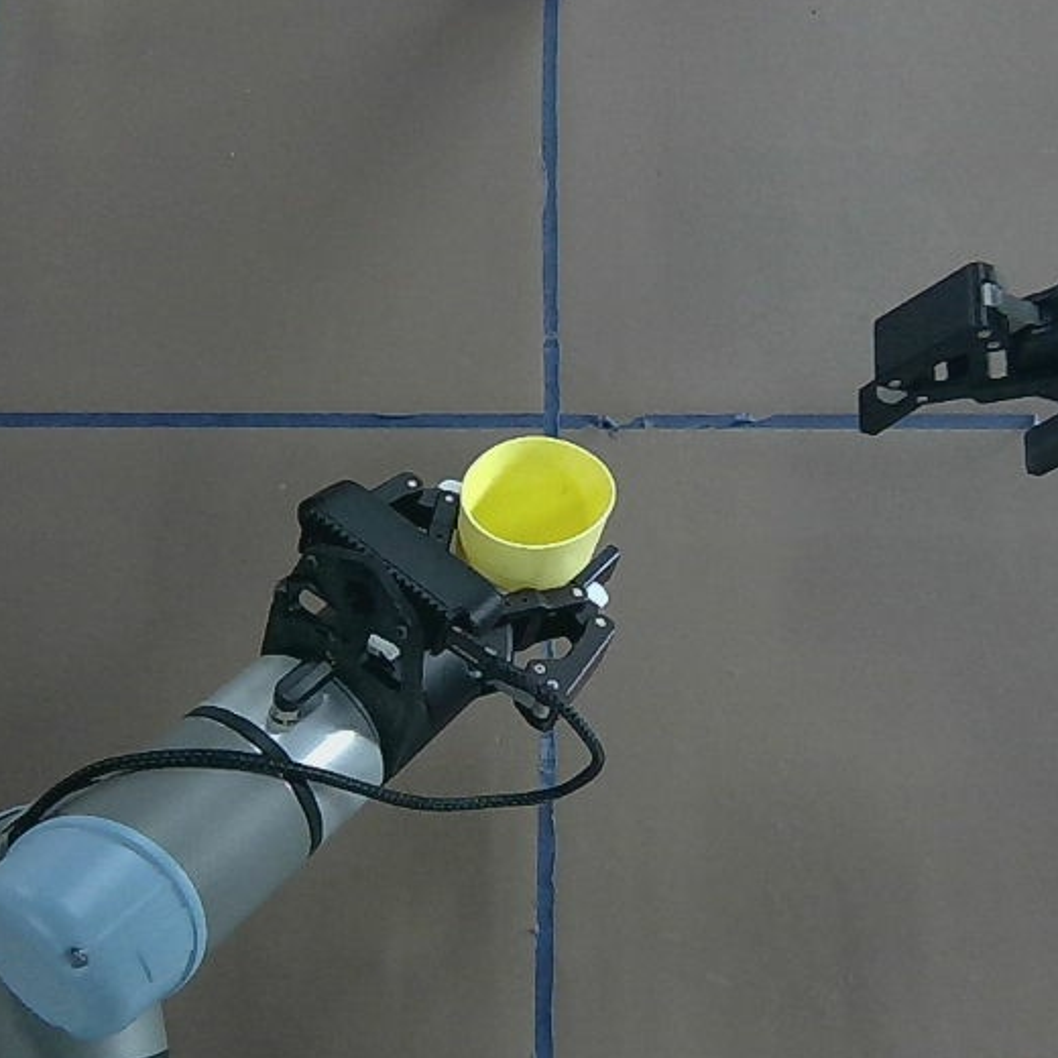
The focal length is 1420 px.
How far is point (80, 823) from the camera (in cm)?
50.4
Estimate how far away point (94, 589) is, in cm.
85.4
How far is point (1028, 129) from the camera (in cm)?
97.8
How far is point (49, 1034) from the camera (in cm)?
56.5
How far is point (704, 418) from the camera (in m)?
0.90
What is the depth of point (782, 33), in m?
1.01
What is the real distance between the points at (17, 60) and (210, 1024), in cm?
66.7
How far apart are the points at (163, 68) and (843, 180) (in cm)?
47.7
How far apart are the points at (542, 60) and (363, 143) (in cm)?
13.9
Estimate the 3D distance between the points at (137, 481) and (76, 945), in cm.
45.8
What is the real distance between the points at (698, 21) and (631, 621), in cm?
45.7
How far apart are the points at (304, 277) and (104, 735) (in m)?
0.33
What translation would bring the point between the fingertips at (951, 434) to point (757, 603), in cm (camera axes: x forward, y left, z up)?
21.7, 6.0, -7.8
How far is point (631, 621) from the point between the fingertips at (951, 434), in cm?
26.8
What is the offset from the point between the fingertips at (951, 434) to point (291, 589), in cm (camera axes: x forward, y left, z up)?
-8.3, 27.9, -7.0
